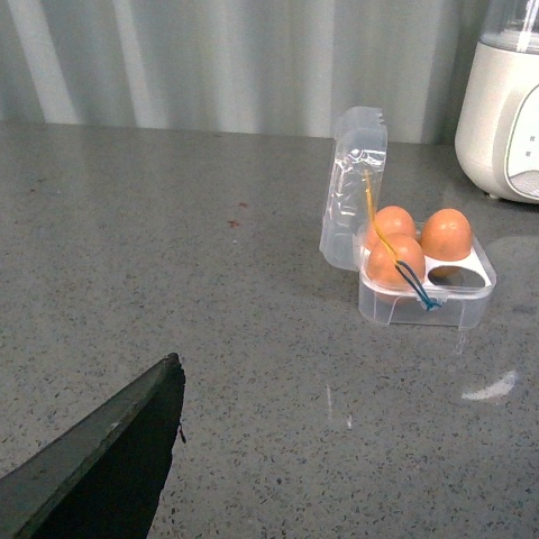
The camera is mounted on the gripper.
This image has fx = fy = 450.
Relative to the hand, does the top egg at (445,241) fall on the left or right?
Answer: right
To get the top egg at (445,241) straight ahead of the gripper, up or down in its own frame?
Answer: down
